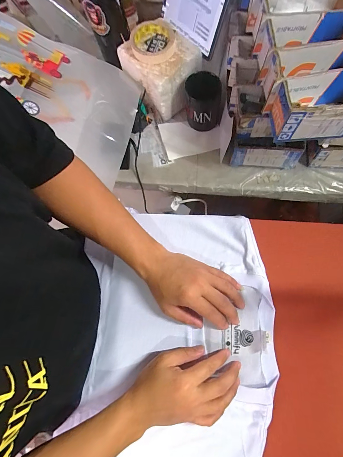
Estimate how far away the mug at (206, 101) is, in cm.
58.3
